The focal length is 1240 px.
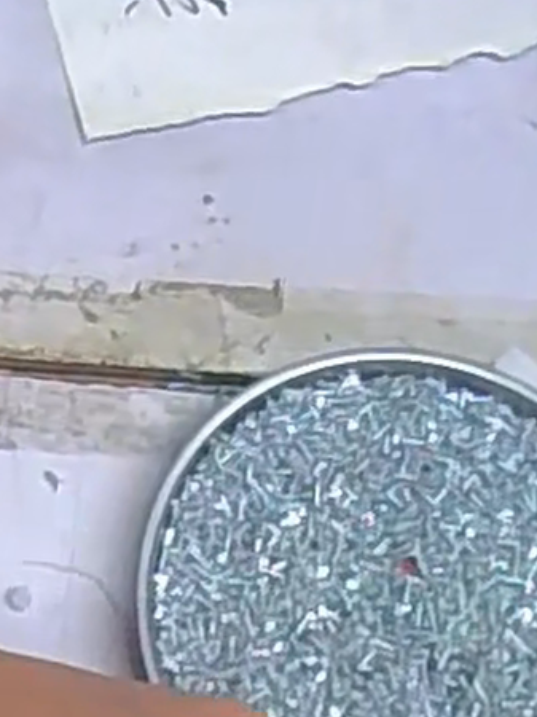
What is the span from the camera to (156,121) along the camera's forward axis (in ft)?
1.333

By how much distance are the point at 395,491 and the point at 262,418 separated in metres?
0.041

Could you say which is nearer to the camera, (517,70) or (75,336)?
(75,336)

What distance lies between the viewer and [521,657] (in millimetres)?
329

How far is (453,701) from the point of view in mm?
324

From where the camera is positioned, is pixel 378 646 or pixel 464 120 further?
pixel 464 120

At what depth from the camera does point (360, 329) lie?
0.374 metres

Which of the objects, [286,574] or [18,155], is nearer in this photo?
[286,574]

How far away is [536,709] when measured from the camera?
322 mm

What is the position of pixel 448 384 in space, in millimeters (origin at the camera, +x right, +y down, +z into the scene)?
(50, 7, 354)

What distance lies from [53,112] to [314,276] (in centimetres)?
10.4

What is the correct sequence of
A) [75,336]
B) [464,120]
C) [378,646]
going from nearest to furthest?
[378,646] → [75,336] → [464,120]

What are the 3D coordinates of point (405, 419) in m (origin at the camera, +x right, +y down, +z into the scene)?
(0.037, 0.016, 0.352)

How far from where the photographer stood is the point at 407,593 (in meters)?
0.335

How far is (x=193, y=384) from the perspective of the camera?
36.5cm

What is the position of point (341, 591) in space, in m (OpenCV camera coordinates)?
(0.019, 0.060, 0.334)

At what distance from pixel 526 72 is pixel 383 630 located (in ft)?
0.667

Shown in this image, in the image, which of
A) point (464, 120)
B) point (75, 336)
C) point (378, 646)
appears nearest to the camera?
point (378, 646)

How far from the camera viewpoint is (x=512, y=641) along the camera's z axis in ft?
1.089

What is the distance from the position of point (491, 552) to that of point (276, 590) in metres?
0.058

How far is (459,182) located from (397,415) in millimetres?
93

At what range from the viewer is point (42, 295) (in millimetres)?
370

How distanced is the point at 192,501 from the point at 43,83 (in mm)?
161
